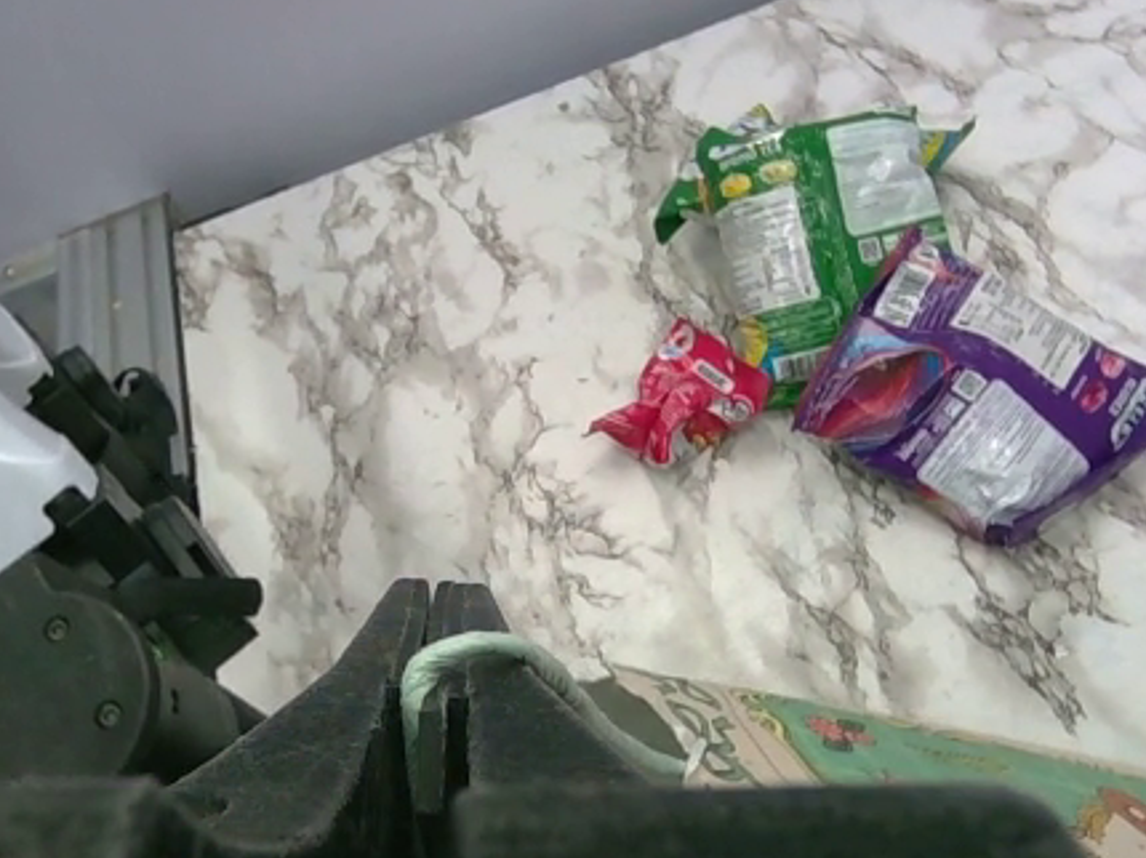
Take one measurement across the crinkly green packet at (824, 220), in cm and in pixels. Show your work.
Physical span ≈ 11.5 cm
Endpoints: (724, 128), (879, 271)
Span in pixels = √((879 − 724)² + (271 − 128)²) = 211 px
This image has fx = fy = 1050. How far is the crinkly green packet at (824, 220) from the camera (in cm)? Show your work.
Distance from the camera = focal length × physical span / span in pixels = 1050 × 11.5 / 211 = 57.2 cm
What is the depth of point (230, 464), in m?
0.65
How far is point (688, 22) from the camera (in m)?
0.79
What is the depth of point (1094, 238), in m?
0.57
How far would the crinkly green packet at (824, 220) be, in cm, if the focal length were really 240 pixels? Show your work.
Distance from the camera = focal length × physical span / span in pixels = 240 × 11.5 / 211 = 13.1 cm
